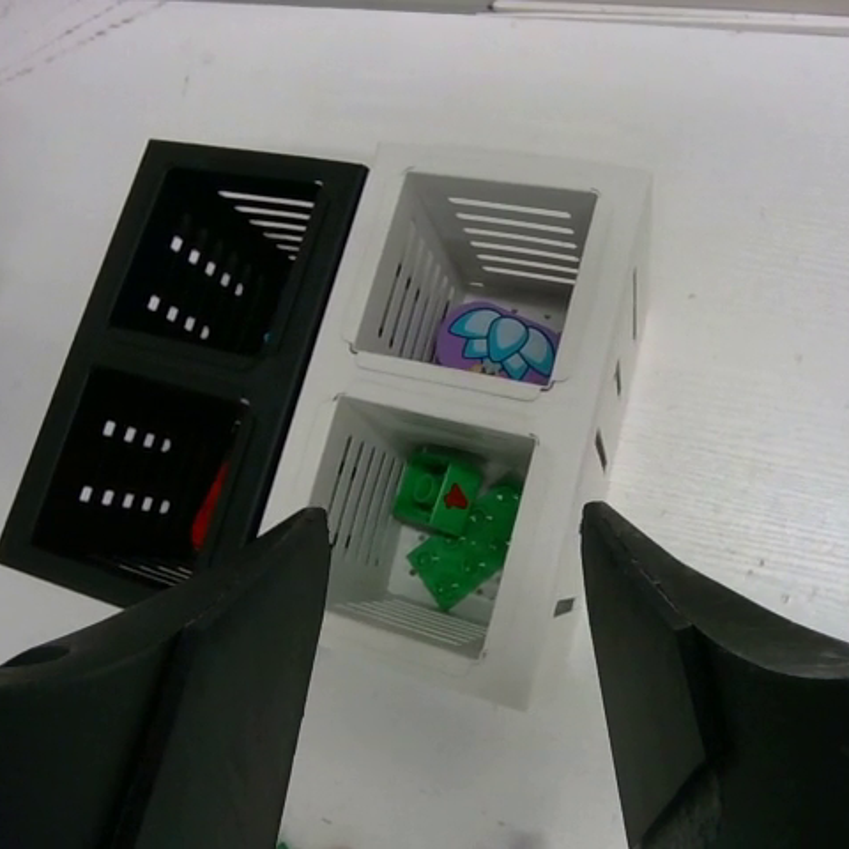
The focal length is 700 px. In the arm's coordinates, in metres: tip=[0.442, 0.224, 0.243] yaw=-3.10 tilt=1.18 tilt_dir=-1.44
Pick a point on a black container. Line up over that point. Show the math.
Black container: pixel (241, 160)
Spot straight below the gripper: (522, 561)
Error right in the image ~ -0.111 m
Error up in the image ~ 0.167 m
Image right, in the arm's axes = (cos(yaw), sin(yaw)) = (cos(-3.10), sin(-3.10)) = (-0.999, -0.042)
Image up, in the arm's axes = (-sin(yaw), cos(yaw)) = (0.042, -0.999)
Move = error right * image right + error up * image up = -0.111 * (-0.999, -0.042) + 0.167 * (0.042, -0.999) = (0.118, -0.162) m
Target = tip + move = (0.442, 0.224) + (0.118, -0.162) = (0.560, 0.062) m
Distance to move = sqrt(0.118**2 + (-0.162)**2) = 0.200 m
Lined up already (within 0.02 m)? 0.200 >= 0.02, so no
